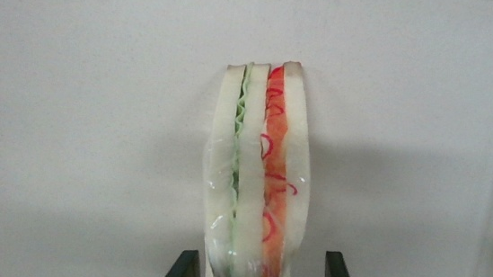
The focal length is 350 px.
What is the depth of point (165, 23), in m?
0.20
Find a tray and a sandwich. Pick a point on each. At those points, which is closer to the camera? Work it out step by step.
Tray: pixel (432, 68), depth ≈ 21.9 cm
Sandwich: pixel (259, 194), depth ≈ 15.0 cm
Depths: 15.0 < 21.9
Closer: sandwich
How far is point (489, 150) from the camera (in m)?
0.23
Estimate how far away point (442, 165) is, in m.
0.23
